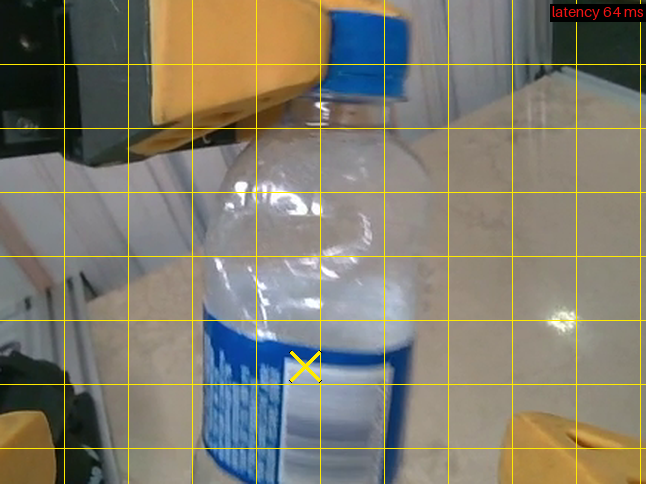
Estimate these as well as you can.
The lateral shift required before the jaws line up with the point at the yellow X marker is 0.6 cm to the right.
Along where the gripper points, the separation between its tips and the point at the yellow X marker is 3.1 cm.
